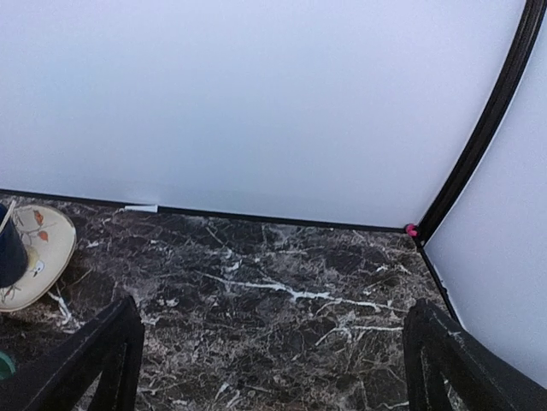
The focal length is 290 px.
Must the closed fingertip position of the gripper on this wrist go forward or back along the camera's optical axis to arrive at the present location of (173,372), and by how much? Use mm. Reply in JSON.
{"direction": "forward", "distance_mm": 203}

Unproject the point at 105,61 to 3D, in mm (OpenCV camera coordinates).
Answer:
(-223, -203, 334)

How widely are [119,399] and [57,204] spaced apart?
0.494 metres

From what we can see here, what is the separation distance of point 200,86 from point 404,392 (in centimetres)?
50.2

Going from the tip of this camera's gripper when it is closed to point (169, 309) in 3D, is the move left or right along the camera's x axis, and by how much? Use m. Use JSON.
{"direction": "left", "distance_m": 0.123}

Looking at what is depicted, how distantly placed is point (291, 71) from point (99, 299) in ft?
1.317

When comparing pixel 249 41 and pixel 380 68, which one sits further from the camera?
pixel 380 68

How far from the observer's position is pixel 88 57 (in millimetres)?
326

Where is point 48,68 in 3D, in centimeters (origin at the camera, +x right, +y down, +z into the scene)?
(-32.4, -20.5, 32.2)

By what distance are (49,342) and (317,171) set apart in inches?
18.57

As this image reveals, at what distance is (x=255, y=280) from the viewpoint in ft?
1.341

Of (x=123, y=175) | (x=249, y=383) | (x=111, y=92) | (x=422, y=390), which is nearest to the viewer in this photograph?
(x=422, y=390)

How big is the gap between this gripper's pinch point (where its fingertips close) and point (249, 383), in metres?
0.274

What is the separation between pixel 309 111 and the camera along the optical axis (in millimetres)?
420

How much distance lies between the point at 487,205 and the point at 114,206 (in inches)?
27.03

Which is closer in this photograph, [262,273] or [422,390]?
[422,390]

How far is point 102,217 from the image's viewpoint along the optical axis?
431 mm

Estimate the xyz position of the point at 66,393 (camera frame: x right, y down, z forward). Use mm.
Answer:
(-40, 37, 41)

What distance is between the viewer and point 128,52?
1.093ft

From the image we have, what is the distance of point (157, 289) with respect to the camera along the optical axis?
361mm

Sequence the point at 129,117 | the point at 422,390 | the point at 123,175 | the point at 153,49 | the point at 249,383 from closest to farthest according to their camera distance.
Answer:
the point at 422,390, the point at 249,383, the point at 153,49, the point at 129,117, the point at 123,175

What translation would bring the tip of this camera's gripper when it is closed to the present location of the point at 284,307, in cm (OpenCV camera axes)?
(2.5, 10.8, 30.2)

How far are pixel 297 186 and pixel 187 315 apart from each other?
28.1 centimetres

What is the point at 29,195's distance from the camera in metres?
0.425

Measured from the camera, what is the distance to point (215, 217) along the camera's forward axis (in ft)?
1.624

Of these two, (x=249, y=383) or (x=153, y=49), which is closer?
(x=249, y=383)

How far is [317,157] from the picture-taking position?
18.58 inches
